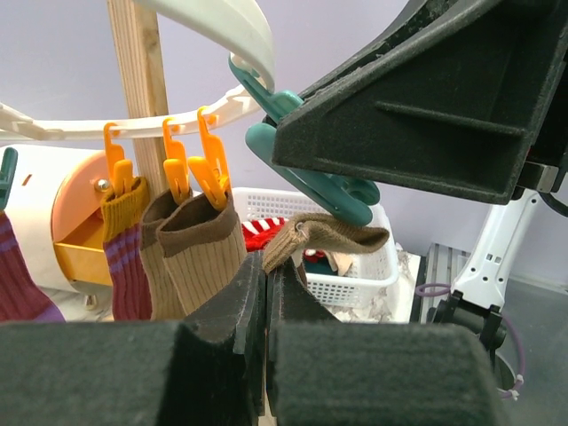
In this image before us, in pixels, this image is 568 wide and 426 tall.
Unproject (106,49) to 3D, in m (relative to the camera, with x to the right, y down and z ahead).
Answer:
(-0.377, -0.350, 0.716)

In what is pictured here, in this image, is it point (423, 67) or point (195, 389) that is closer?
point (195, 389)

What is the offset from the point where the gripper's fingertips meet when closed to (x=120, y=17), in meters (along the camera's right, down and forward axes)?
(-0.079, -0.121, 0.027)

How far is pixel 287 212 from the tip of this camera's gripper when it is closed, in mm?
644

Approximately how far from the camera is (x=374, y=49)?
0.411ft

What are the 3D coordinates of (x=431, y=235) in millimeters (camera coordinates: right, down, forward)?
(337, 42, 807)

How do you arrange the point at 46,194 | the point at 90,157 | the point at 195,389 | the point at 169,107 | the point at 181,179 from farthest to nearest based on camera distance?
the point at 169,107 → the point at 90,157 → the point at 46,194 → the point at 181,179 → the point at 195,389

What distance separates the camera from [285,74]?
73.2 centimetres

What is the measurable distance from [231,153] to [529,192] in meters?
0.659

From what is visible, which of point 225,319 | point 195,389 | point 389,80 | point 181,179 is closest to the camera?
point 195,389

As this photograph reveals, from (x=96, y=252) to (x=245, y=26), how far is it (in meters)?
0.481

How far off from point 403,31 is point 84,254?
0.508 meters

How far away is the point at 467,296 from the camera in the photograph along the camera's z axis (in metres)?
0.470

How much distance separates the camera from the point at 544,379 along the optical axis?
0.546 metres

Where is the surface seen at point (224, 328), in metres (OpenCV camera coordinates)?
(-0.013, 0.023, 0.070)

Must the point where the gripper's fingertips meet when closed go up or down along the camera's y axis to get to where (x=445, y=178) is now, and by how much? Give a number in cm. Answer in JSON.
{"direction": "up", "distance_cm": 3.2}

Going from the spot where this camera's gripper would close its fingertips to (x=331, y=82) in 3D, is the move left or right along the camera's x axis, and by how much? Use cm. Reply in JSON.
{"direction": "right", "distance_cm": 2.3}

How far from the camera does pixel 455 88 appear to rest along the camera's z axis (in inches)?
4.22

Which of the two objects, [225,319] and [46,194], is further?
[46,194]

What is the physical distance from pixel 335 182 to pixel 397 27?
2.45 inches

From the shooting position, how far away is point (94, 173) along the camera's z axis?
0.549 m

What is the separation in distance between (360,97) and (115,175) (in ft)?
0.608

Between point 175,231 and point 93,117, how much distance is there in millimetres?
685

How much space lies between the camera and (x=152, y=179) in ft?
0.776

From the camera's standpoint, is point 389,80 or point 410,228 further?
point 410,228

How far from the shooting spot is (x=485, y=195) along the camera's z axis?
0.114m

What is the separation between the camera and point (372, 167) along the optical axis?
0.112m
